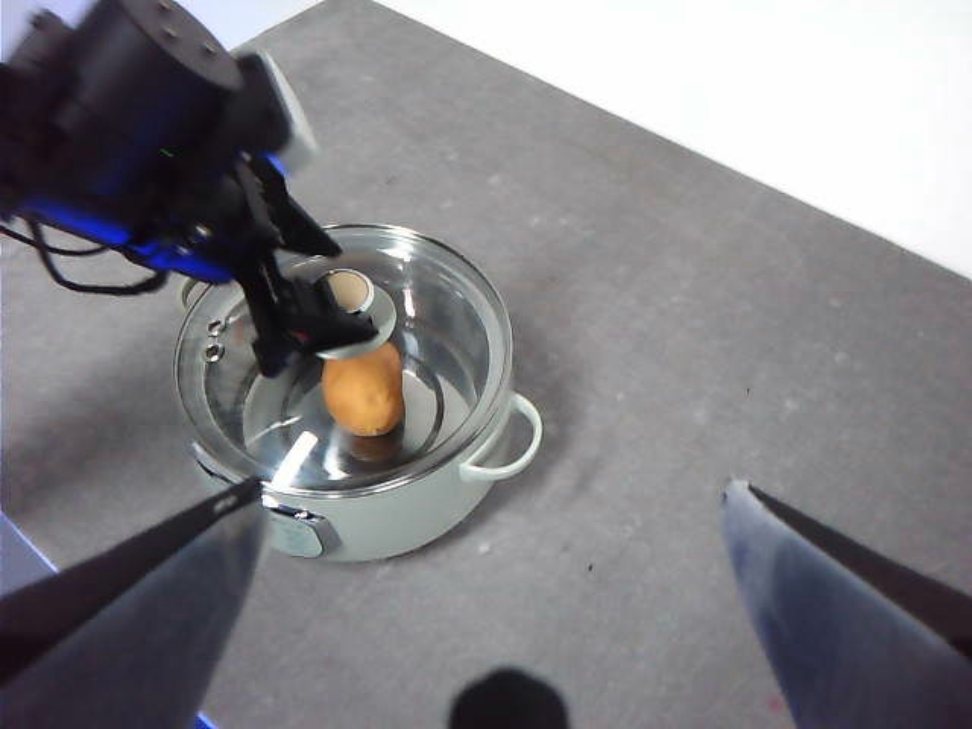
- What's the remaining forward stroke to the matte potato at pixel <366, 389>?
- Approximately 36 cm.
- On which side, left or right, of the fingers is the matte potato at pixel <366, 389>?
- Left.
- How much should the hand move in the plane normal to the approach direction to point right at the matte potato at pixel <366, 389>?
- 10 cm to the left; 13 cm down.
